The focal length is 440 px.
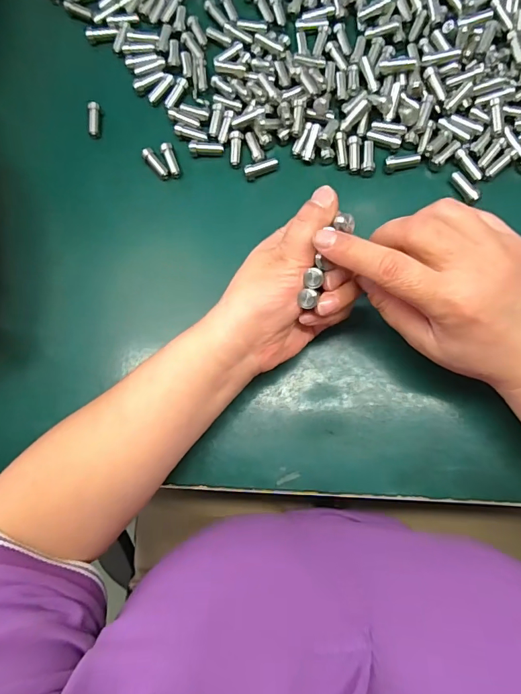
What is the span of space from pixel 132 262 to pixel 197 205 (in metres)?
0.069

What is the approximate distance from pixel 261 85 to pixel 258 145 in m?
0.046

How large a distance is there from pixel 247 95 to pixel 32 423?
31.0 cm

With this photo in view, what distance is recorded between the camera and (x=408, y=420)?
304 millimetres

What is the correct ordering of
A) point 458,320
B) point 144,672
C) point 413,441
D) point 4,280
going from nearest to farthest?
point 144,672 < point 458,320 < point 413,441 < point 4,280

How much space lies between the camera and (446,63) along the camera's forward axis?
0.329 m

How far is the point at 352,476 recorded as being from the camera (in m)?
0.300

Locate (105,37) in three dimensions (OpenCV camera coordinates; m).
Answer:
(-0.131, -0.262, 0.370)

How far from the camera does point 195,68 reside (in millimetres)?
358

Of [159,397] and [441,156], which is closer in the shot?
[159,397]

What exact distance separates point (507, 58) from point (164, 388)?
0.359m

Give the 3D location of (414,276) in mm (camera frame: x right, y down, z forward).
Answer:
(77, -35, 218)

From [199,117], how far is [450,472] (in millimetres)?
329

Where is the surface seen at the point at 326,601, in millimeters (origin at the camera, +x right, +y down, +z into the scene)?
(35, 133, 229)

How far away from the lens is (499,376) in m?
0.243

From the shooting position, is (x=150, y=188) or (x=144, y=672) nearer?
(x=144, y=672)

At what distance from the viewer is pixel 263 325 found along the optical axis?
25.3 cm

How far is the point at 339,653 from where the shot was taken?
8.01 inches

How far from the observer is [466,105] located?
334 millimetres

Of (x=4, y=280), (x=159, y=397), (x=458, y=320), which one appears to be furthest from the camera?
(x=4, y=280)

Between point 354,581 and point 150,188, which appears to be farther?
point 150,188

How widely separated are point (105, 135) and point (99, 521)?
0.298 meters

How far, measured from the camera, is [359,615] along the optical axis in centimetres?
22.2
